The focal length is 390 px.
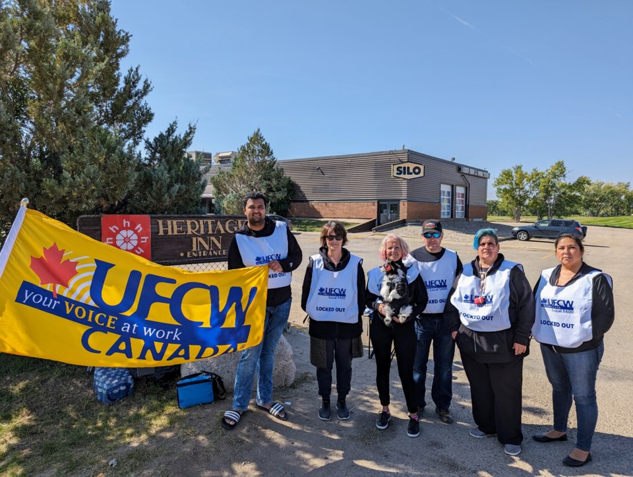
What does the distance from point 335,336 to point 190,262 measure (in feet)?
7.82

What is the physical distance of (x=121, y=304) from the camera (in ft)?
11.8

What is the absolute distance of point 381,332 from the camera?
3.72m

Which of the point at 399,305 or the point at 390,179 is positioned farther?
the point at 390,179

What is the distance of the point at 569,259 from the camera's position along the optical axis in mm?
3223

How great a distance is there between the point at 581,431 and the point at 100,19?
757cm

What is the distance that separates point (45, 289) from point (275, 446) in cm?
246

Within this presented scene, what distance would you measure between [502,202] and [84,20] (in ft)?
172

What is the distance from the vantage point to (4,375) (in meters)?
4.87

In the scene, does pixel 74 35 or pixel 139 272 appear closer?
pixel 139 272

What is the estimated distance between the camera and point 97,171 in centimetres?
488

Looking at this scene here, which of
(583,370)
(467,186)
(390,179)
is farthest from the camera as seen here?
(467,186)

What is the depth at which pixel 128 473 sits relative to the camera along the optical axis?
309cm

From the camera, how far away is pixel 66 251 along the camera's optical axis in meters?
3.54

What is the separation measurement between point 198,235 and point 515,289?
3.88m

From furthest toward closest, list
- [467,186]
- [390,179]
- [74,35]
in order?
[467,186] > [390,179] > [74,35]

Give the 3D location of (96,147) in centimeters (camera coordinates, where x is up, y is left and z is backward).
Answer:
(116, 280, -493)

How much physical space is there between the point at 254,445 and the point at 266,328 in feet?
3.57

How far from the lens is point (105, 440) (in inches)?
140

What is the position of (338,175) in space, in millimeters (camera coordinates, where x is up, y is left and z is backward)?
(6049, -2111, -36969)

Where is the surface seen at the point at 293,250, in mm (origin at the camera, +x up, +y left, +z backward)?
(-127, 250, -4125)

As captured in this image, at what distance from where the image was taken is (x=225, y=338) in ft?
12.6
